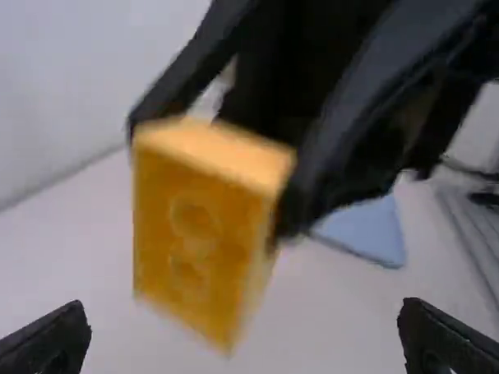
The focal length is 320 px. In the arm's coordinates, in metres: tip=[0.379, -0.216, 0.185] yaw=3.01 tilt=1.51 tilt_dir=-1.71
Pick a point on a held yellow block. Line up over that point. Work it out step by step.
Held yellow block: at (196, 234)
Going straight down, the gripper lands at: (244, 316)
Error right in the image ≈ -0.016 m
Error up in the image ≈ -0.014 m (measured parallel to the ground, though from here the point appears above the landing spot)
Image right, in the arm's axes = (cos(yaw), sin(yaw)) = (cos(3.01), sin(3.01)) = (-0.991, 0.131)
Image up, in the arm's axes = (-sin(yaw), cos(yaw)) = (-0.131, -0.991)
Move = error right × image right + error up × image up = -0.016 × (-0.991, 0.131) + (-0.014) × (-0.131, -0.991) = (0.018, 0.012) m
Goal = tip + move = (0.379, -0.216) + (0.018, 0.012) = (0.397, -0.204) m
Distance to move = √(0.018² + 0.012²) = 0.022 m
Lined up before moving (within 0.02 m)? 0.022 ≥ 0.02, so no
